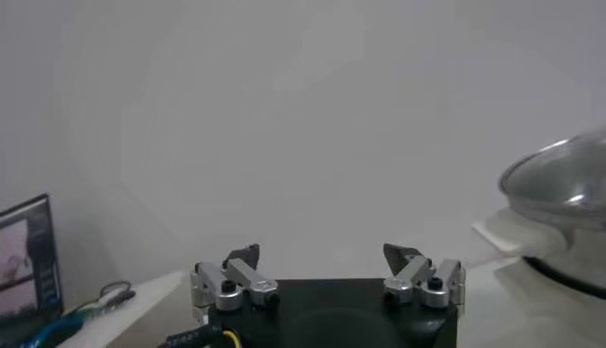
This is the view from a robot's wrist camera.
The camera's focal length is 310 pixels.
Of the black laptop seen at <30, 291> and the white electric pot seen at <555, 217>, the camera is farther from the black laptop.
